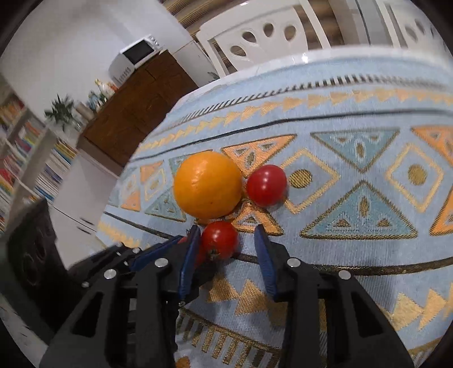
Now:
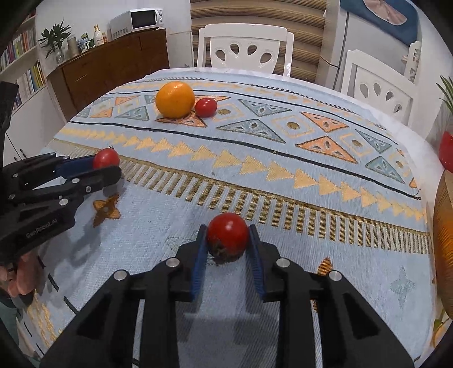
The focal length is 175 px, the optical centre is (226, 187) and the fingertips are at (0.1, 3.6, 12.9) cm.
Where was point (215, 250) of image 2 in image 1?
out of view
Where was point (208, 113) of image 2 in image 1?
[276, 198]
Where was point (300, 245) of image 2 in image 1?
out of view
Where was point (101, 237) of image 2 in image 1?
out of view
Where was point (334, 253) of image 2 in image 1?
out of view
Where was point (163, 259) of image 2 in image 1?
out of view
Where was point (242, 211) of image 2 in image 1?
out of view
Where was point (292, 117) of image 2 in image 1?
[408, 151]
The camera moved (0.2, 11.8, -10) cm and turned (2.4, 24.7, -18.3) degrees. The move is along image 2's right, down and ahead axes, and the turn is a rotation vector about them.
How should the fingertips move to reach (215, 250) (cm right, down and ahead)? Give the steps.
In image 1: out of view, so can't triangulate
Estimated depth ≈ 11.0 cm
Right of the camera ≈ -0.7 cm
Down from the camera ≈ 4.2 cm
Offset = (right, down, depth) − fingertips = (-0.7, 4.2, 11.0) − (0.1, 3.6, 12.9) = (-0.8, 0.6, -1.9) cm
Between the fingers? yes
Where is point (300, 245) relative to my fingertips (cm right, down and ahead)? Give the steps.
In image 1: out of view, so can't triangulate
Estimated depth ≈ 12.1 cm
Right of the camera ≈ 5.7 cm
Down from the camera ≈ 4.5 cm
Offset = (right, down, depth) − fingertips = (5.7, 4.5, 12.1) − (0.1, 3.6, 12.9) = (5.6, 0.9, -0.8) cm
Between the fingers? no
